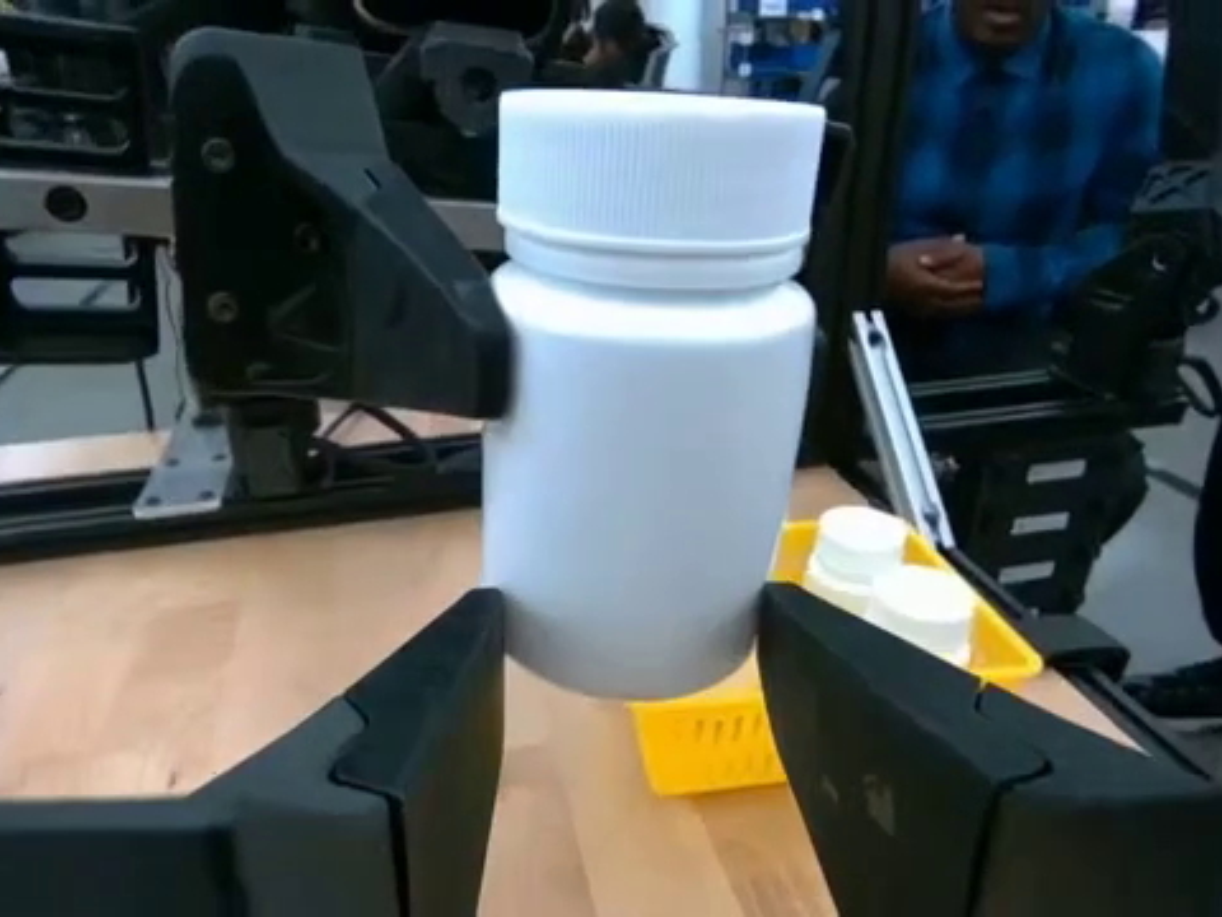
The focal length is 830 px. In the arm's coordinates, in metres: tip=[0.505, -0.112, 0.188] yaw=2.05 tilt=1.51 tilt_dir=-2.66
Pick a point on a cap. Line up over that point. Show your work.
Cap: at (658, 174)
Going straight down, the gripper lands: below the picture
Error right in the picture ~ 0.002 m
Error up in the picture ~ -0.007 m (measured parallel to the ground, though from here the point appears above the landing spot)
Picture right, in the arm's axes = (cos(yaw), sin(yaw)) = (cos(2.05), sin(2.05)) = (-0.461, 0.887)
Picture up, in the arm's axes = (-sin(yaw), cos(yaw)) = (-0.887, -0.461)
Move = error right * picture right + error up * picture up = 0.002 * (-0.461, 0.887) + (-0.007) * (-0.887, -0.461) = (0.005, 0.005) m
Target = tip + move = (0.505, -0.112) + (0.005, 0.005) = (0.510, -0.107) m
Length of the move = sqrt(0.005**2 + 0.005**2) = 0.007 m
Lined up before moving (within 0.02 m)? 0.007 < 0.02, so yes
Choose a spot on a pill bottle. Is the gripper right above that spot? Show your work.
Pill bottle: at (925, 599)
Going straight down, the gripper lands: below the picture
Error right in the picture ~ 0.128 m
Error up in the picture ~ 0.171 m
Picture right, in the arm's axes = (cos(yaw), sin(yaw)) = (cos(2.05), sin(2.05)) = (-0.461, 0.887)
Picture up, in the arm's axes = (-sin(yaw), cos(yaw)) = (-0.887, -0.461)
Move = error right * picture right + error up * picture up = 0.128 * (-0.461, 0.887) + 0.171 * (-0.887, -0.461) = (-0.211, 0.035) m
Target = tip + move = (0.505, -0.112) + (-0.211, 0.035) = (0.294, -0.077) m
Length of the move = sqrt((-0.211)**2 + 0.035**2) = 0.214 m
Lined up (within 0.02 m)? 0.214 >= 0.02, so no
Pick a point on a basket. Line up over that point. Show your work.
Basket: at (703, 729)
Going straight down, the gripper lands: below the picture
Error right in the picture ~ 0.041 m
Error up in the picture ~ 0.139 m
Picture right, in the arm's axes = (cos(yaw), sin(yaw)) = (cos(2.05), sin(2.05)) = (-0.461, 0.887)
Picture up, in the arm's axes = (-sin(yaw), cos(yaw)) = (-0.887, -0.461)
Move = error right * picture right + error up * picture up = 0.041 * (-0.461, 0.887) + 0.139 * (-0.887, -0.461) = (-0.142, -0.028) m
Target = tip + move = (0.505, -0.112) + (-0.142, -0.028) = (0.363, -0.140) m
Length of the move = sqrt((-0.142)**2 + (-0.028)**2) = 0.145 m
Lined up before moving (within 0.02 m)? 0.145 >= 0.02, so no
